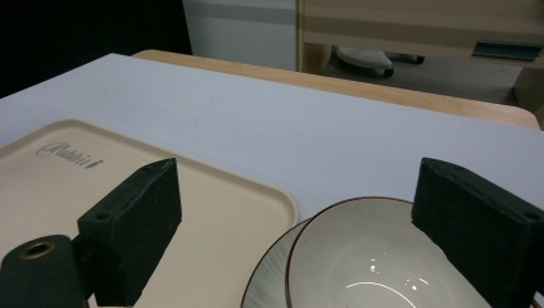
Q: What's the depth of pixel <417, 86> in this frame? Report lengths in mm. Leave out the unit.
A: 1612
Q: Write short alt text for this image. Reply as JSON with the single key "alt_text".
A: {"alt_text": "Robot gripper's view of a tabletop with a beige tray and a brown-rimmed white bowl on another dish"}
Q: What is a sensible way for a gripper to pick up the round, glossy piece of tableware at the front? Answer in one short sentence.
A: Grip it gently by the rim and lift slowly, keeping it level so it doesn't knock the dish beneath.
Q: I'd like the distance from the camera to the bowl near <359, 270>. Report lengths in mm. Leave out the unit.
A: 190
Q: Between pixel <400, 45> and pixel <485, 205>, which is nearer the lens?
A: pixel <485, 205>
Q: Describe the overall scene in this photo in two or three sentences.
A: A pale tabletop holds a beige tray on the left and a white bowl with a dark brown rim, which sits over another dish, toward the right. Two dark gripper fingers reach in from the sides of the view. Behind the table are what look like office furnishings and part of a wheeled chair base.
